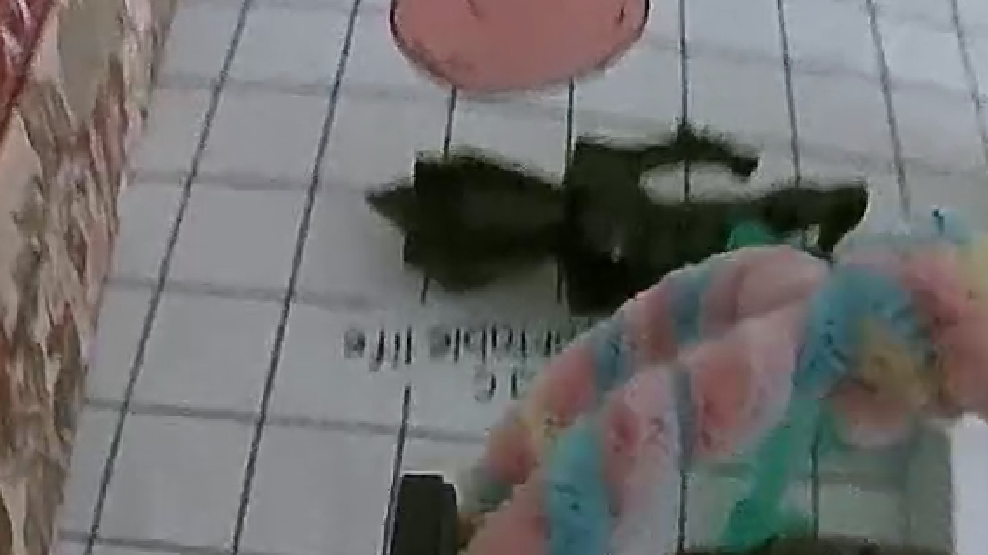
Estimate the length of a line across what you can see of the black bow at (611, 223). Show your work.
Actual size ≈ 10.4 cm
Opposite edges: (400, 246), (867, 196)
Apparent size = √((867 − 400)² + (246 − 196)²) = 470 px
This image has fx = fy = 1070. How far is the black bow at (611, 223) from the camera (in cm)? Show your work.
Depth = focal length × actual size ÷ apparent size = 1070 × 10.4 ÷ 470 = 23.7 cm
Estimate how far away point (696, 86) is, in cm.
27.4
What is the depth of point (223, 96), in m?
0.26
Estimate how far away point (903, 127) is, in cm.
27.3
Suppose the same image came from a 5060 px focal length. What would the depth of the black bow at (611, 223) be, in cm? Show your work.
Depth = focal length × actual size ÷ apparent size = 5060 × 10.4 ÷ 470 = 112.0 cm
